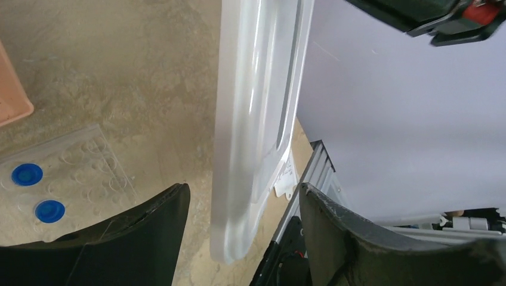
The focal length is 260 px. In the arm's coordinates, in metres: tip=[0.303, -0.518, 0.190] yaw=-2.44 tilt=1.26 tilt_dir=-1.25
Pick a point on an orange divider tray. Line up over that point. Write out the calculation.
Orange divider tray: at (16, 106)
Spot straight below the gripper: (119, 197)
Gap right in the picture ~ -0.092 m
Gap up in the picture ~ 0.061 m
Picture right, in the arm's axes = (cos(yaw), sin(yaw)) = (cos(-2.44), sin(-2.44)) = (-0.764, -0.645)
Picture up, in the arm's axes = (-sin(yaw), cos(yaw)) = (0.645, -0.764)
Move = gap right * picture right + gap up * picture up = -0.092 * (-0.764, -0.645) + 0.061 * (0.645, -0.764) = (0.110, 0.013) m
New position = tip + move = (0.303, -0.518) + (0.110, 0.013) = (0.413, -0.505) m
Length of the move = sqrt(0.110**2 + 0.013**2) = 0.111 m
Lined up to begin with (within 0.02 m)? 0.111 >= 0.02, so no
